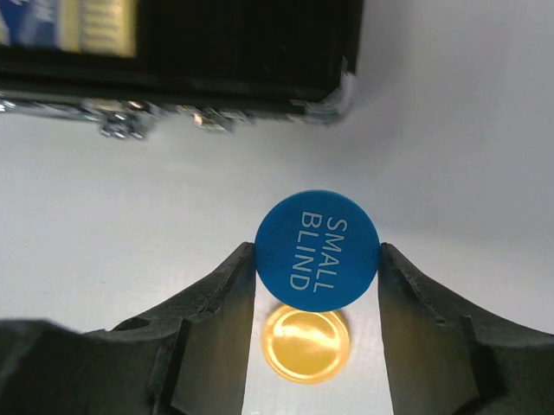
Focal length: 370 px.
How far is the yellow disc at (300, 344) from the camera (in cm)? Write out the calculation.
True size: about 4.9 cm
Edge pixels: (262, 340), (349, 350)
Size in the image = sqrt((349 - 262)^2 + (350 - 340)^2) = 88 px
Distance = focal length * true size / size in the image = 370 * 4.9 / 88 = 20.6 cm
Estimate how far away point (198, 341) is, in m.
0.068
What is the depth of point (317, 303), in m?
0.149
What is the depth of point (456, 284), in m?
0.203
